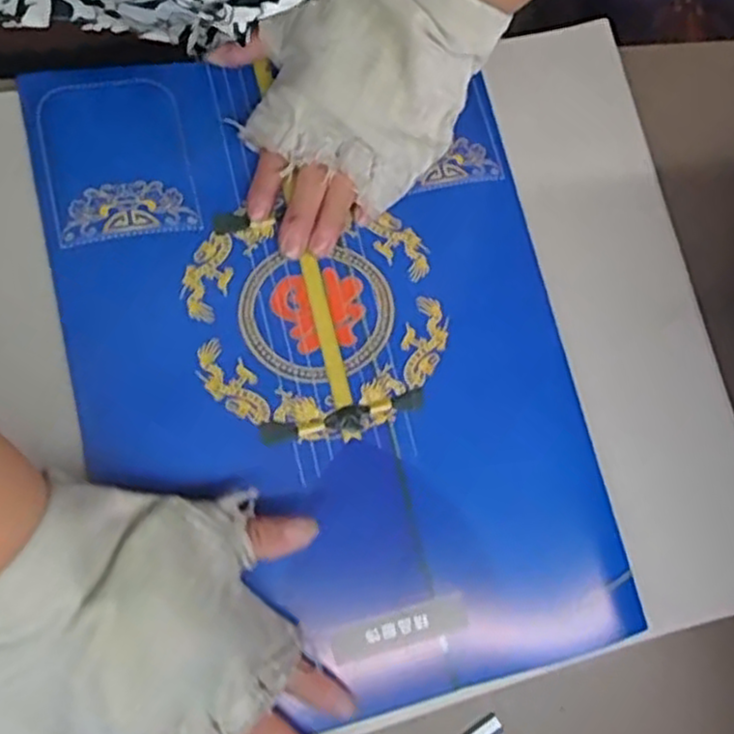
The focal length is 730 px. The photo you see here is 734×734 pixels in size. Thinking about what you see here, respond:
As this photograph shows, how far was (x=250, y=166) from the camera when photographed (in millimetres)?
436

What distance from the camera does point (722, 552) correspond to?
0.464m

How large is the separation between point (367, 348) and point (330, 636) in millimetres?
161

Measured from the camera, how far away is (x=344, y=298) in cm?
43.2

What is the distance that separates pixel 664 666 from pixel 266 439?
0.329 meters

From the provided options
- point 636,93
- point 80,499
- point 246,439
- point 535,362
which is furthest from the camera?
point 636,93

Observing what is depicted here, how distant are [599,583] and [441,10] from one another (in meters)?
0.337

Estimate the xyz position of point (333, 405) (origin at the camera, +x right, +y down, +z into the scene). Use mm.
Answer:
(-19, 22, 418)

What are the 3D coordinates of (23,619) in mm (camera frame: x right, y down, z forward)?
(-142, 104, 301)

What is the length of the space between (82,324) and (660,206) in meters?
0.372

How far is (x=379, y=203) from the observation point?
1.431 ft

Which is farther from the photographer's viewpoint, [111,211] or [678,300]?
[678,300]

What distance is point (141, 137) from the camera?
0.422m

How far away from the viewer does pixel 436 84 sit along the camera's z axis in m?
0.425

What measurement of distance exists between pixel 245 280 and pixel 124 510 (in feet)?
0.484

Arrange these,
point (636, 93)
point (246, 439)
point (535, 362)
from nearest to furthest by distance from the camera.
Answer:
point (246, 439), point (535, 362), point (636, 93)

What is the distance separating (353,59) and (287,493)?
9.67 inches

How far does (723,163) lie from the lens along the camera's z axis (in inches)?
20.25

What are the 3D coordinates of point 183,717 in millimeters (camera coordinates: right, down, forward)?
(-85, 163, 341)

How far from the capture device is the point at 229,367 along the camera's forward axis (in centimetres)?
41.1

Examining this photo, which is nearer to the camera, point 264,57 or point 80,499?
point 80,499

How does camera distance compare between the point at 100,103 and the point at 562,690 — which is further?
the point at 562,690

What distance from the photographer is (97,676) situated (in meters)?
0.319
